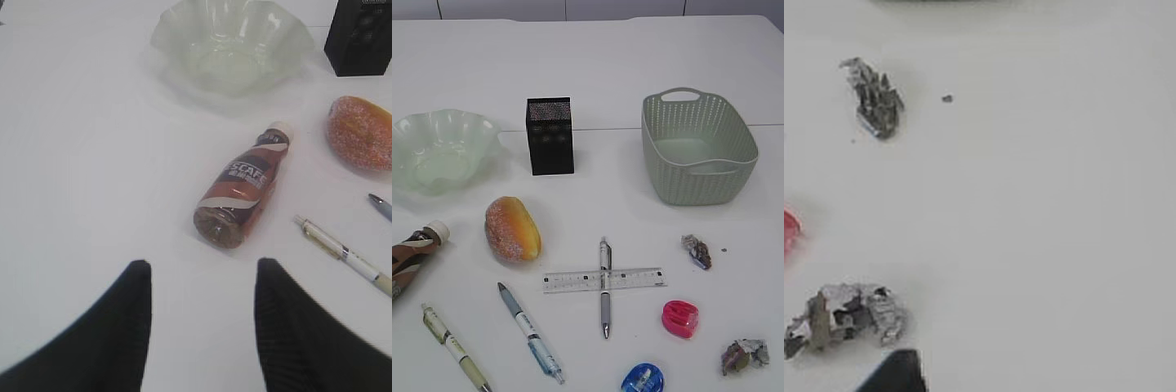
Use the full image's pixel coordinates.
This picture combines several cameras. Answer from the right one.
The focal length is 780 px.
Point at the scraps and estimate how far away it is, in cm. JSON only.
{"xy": [845, 316], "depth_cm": 35.2}
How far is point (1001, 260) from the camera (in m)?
0.40
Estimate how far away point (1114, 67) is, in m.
0.47
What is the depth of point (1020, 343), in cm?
36.9
